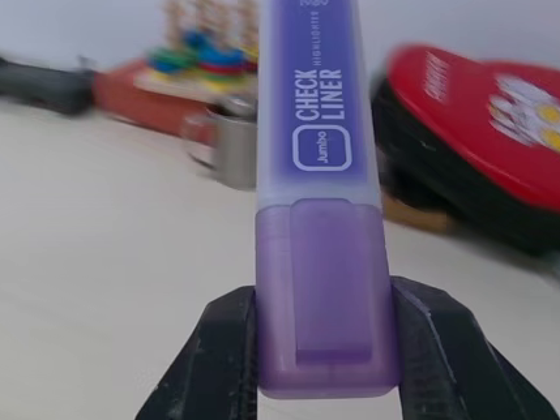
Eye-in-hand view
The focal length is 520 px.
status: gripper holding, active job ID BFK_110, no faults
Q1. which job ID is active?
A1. The active job ID is BFK_110.

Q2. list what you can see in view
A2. Purple highlighter, dark gripper fingers, metal mug, red and black case, colourful stacking toy, white surface

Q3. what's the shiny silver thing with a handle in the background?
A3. A metal mug

Q4. How far away does the spot at pixel (306, 0) sit from the point where this was shot?
A4. Around 0.134m.

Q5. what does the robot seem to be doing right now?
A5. Gripping and holding up a highlighter

Q6. distance camera the purple marker seen at (319, 181)
A6. Around 0.106m.

Q7. Is the spot at pixel (282, 234) or the spot at pixel (466, 367) the nearer one?
A7. The spot at pixel (466, 367).

